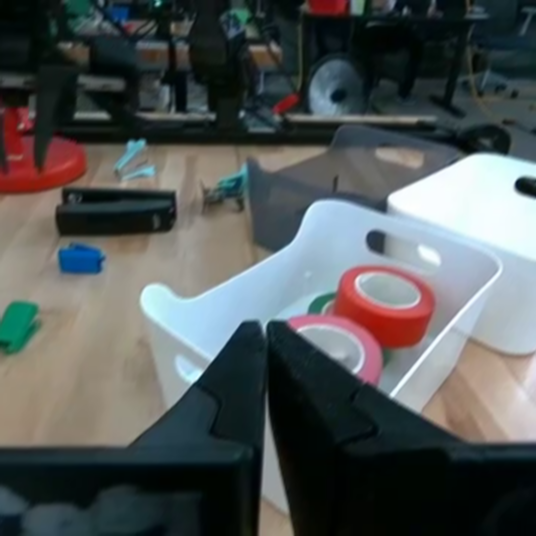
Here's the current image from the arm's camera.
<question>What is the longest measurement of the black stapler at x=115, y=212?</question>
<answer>approximately 11.7 centimetres</answer>
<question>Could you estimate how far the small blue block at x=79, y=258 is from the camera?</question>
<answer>approximately 42.0 centimetres</answer>
